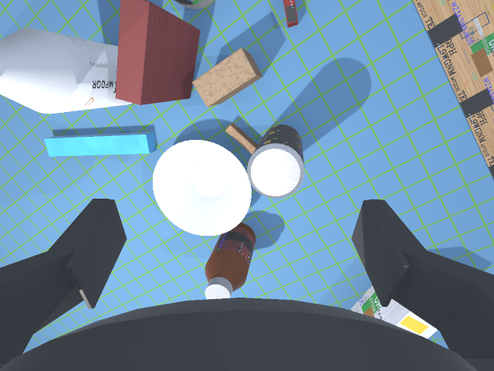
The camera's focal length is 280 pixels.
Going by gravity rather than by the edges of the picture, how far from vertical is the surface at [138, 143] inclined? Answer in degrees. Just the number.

90

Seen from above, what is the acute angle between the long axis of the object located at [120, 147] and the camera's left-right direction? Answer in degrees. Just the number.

4

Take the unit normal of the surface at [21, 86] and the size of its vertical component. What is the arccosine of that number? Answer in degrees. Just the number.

63

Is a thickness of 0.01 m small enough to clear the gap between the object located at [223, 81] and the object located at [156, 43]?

yes

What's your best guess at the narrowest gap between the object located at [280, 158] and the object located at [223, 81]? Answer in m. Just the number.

0.06

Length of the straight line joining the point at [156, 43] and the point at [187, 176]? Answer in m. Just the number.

0.19

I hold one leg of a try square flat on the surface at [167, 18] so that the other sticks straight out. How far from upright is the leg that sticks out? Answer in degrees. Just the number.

90

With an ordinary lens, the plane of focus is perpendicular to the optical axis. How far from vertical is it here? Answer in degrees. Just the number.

68

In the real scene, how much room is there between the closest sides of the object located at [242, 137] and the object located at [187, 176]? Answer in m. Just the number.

0.02

